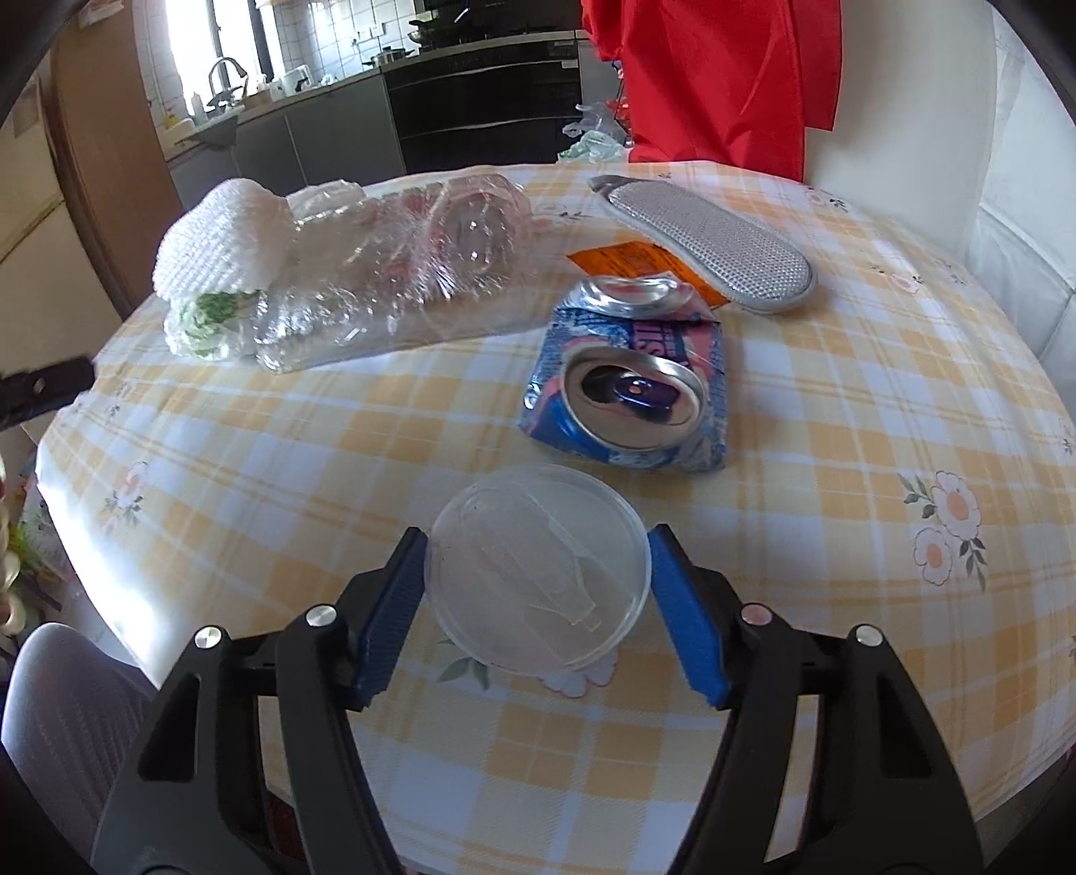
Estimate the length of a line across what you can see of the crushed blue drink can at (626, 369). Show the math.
True size ≈ 8.6 cm
Endpoints: (536, 364), (725, 375)
Apparent size = √((725 − 536)² + (375 − 364)²) = 189 px
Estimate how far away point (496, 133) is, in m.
1.54
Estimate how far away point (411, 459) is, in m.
0.17
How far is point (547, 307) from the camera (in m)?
0.23
